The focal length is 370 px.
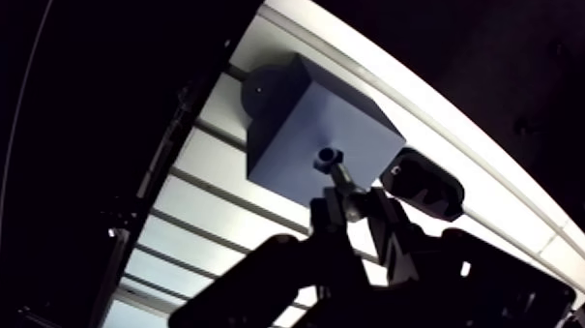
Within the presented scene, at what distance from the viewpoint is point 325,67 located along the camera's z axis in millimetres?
272

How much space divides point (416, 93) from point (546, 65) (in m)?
1.434

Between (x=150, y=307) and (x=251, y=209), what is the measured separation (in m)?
0.179

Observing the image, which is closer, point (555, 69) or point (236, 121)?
point (236, 121)

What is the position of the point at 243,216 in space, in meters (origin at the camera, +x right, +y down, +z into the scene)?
(-0.045, 0.047, 0.334)

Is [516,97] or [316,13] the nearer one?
[316,13]

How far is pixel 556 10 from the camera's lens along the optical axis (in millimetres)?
1150

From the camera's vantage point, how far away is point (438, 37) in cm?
119.3

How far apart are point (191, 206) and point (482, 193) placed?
0.292 m

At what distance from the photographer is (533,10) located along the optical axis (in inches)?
45.38

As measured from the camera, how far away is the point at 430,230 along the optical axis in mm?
371

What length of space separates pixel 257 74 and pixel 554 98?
1.632 meters

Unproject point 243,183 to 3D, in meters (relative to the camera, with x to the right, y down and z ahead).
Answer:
(-0.042, 0.016, 0.315)

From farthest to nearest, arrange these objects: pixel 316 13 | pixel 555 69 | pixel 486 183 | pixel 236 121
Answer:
pixel 555 69 → pixel 486 183 → pixel 236 121 → pixel 316 13

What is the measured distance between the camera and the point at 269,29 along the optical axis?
0.252 metres

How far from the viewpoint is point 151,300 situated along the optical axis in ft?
1.254

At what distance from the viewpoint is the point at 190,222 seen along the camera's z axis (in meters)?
0.330
